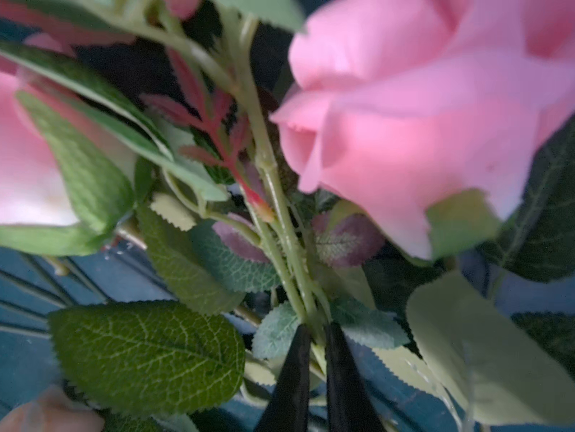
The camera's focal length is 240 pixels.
Swiping the pink flower @ <47, 414> away from the gripper: left or right, from the camera's view? -> Left.
Would the pink rose @ <33, 182> need a longer hook than the pink flower @ <47, 414> to pull it in to the camera? -> No.
If the gripper needs to retreat from the thin stem @ <40, 291>, does it go right or left from the camera's viewpoint? -> Right.
Which vertical rule-of-thirds line is the pink rose @ <33, 182> farther from: left or right? -> Right.
Suppose someone insists the thin stem @ <40, 291> is not closer to the camera than the pink rose @ <33, 182>. Are they right or wrong? -> Right.
